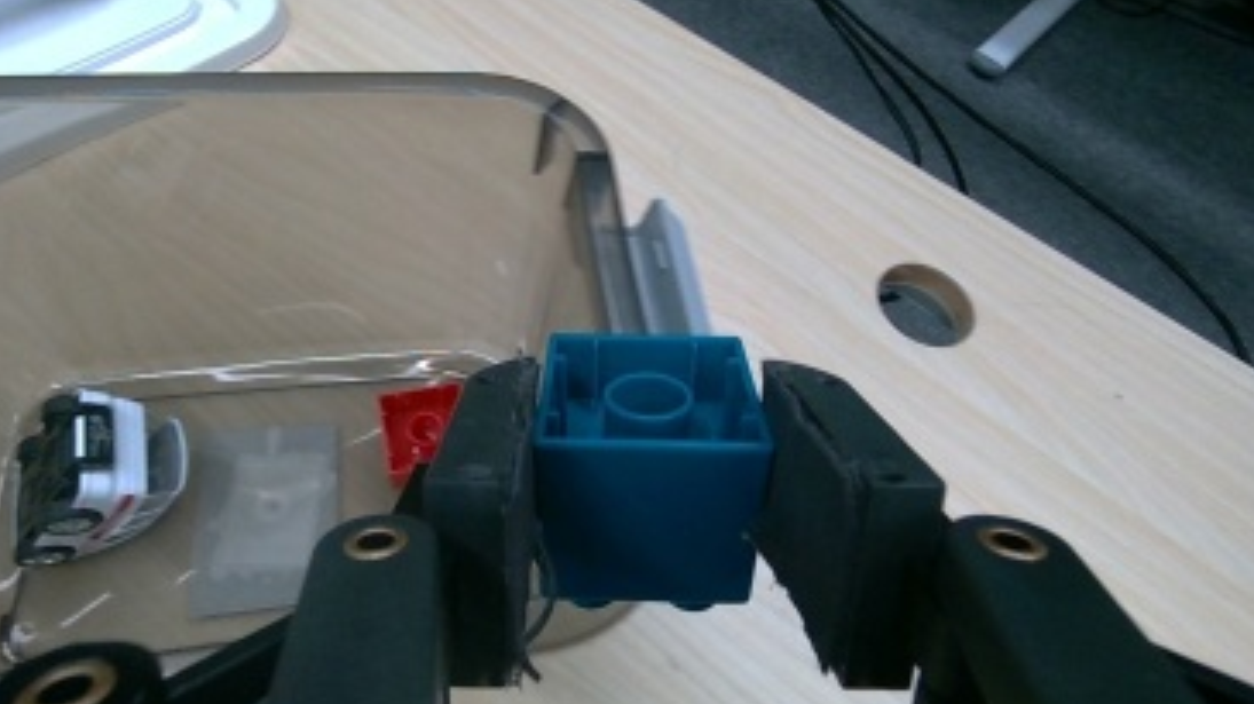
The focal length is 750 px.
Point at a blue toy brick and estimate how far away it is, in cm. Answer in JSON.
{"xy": [651, 437], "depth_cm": 9.5}
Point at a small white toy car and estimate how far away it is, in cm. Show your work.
Pixel: (104, 461)
Edges: (22, 477), (187, 477)
Size in the image = 187 − 22 = 165 px
True size ≈ 5.4 cm
Distance from the camera = focal length × true size ÷ size in the image = 750 × 5.4 ÷ 165 = 24.5 cm
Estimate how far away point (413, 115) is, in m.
0.223
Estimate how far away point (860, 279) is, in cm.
37.0
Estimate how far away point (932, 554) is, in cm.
7.2
